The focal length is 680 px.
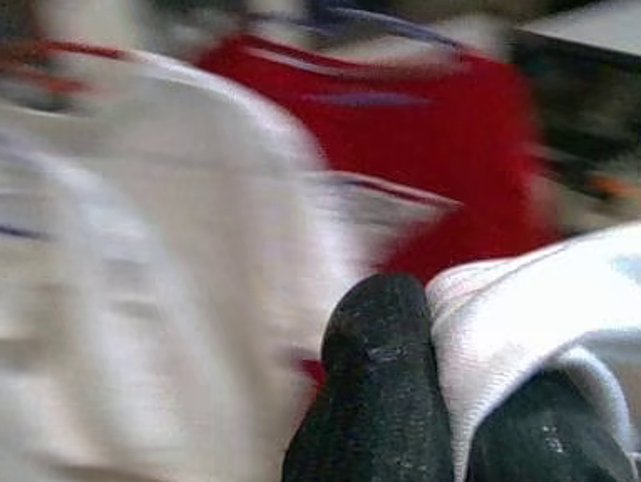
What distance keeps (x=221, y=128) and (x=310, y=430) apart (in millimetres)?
443

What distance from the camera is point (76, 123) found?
1.711ft

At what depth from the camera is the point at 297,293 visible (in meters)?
0.530

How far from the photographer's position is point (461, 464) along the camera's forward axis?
64 millimetres

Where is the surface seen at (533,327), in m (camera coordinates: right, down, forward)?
(0.023, 0.009, 0.073)

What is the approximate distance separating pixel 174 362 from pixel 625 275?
0.478 metres

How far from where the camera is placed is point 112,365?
0.518m

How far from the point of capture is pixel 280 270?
1.736 feet

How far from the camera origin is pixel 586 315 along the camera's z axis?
74 mm

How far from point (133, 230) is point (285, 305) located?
0.129m

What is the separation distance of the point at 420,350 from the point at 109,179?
50.1 centimetres

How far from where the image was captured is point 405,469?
2.34 inches

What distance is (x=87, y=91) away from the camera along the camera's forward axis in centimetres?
51.1

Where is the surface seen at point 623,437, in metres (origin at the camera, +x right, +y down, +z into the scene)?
(0.031, 0.020, 0.066)

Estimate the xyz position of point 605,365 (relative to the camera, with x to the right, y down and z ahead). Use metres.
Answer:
(0.033, 0.014, 0.076)

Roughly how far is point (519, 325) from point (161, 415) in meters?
0.500

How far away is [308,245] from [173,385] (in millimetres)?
151

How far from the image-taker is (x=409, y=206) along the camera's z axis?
26.92 inches
